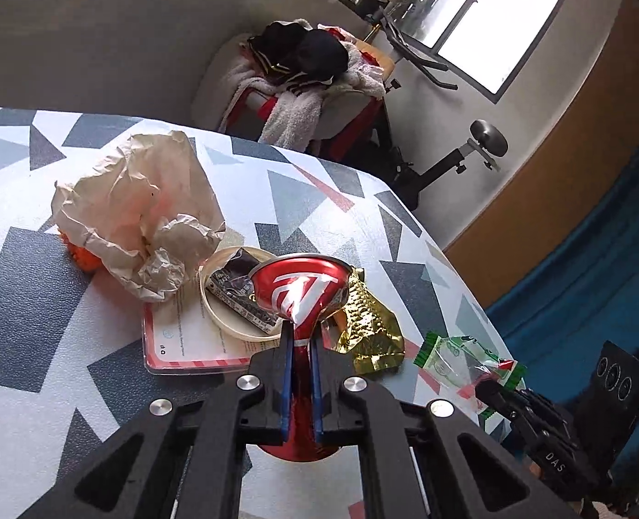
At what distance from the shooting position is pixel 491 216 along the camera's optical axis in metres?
0.873

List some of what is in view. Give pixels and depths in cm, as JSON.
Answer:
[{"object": "orange spiky ball", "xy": [81, 258], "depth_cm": 16.3}, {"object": "crushed red can", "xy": [302, 292], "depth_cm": 11.4}, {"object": "round shallow dish", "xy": [219, 313], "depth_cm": 19.5}, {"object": "pink-edged card", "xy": [182, 336], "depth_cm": 17.9}, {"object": "dark packet", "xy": [237, 290], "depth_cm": 21.0}]

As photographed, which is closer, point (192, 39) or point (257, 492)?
point (257, 492)

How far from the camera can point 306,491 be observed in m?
0.156

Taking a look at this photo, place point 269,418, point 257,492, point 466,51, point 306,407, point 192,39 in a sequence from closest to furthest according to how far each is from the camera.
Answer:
point 269,418, point 306,407, point 257,492, point 192,39, point 466,51

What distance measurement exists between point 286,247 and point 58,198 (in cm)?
24.0

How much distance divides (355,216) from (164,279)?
33.3 cm

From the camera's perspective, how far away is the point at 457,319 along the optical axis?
41.1 centimetres

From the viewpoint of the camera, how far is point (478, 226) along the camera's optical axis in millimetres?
911

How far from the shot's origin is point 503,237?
0.860 m

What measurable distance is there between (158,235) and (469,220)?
4.851 feet

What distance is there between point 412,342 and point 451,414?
0.273m

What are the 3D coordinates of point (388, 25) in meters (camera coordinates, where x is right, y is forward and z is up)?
(0.352, 0.974, 1.106)

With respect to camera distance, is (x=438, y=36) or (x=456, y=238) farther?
(x=438, y=36)

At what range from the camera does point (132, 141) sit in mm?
155

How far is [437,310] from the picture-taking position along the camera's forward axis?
0.396 metres

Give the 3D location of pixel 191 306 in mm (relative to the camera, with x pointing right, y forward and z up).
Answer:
(-96, 196, -36)

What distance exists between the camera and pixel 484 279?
0.942m
